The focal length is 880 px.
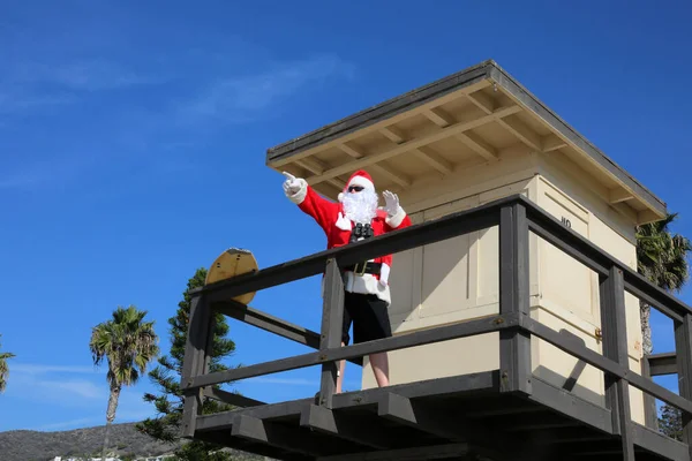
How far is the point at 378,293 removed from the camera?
6.32 meters

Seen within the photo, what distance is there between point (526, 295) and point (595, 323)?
10.8 ft

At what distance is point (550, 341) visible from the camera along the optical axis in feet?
16.2

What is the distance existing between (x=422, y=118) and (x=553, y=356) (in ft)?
7.93

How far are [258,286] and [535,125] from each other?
9.70 ft

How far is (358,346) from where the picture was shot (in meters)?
5.42

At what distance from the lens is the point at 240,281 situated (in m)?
6.52

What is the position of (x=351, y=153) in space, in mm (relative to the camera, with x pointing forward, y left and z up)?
(8547, -51, 749)

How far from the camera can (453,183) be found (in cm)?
841

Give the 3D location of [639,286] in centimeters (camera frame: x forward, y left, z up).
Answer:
(624, -209, -40)

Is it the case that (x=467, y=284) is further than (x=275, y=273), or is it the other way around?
(x=467, y=284)

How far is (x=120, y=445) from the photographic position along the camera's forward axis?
5628cm

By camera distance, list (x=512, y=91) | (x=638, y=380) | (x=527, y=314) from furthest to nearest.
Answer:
(x=512, y=91)
(x=638, y=380)
(x=527, y=314)

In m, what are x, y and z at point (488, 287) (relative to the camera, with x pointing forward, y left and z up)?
(7.57, -1.23, -0.49)

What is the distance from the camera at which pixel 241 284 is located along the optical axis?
6535mm

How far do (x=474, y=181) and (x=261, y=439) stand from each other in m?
3.43

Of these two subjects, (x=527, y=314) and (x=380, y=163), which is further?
(x=380, y=163)

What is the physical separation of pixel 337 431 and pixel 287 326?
5.75 ft

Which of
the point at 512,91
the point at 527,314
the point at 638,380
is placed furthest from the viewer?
the point at 512,91

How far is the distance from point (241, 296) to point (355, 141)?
2384 mm

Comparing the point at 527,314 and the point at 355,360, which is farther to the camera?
the point at 355,360

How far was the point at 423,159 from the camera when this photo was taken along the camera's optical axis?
8.30 m

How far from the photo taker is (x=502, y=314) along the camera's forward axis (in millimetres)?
4816
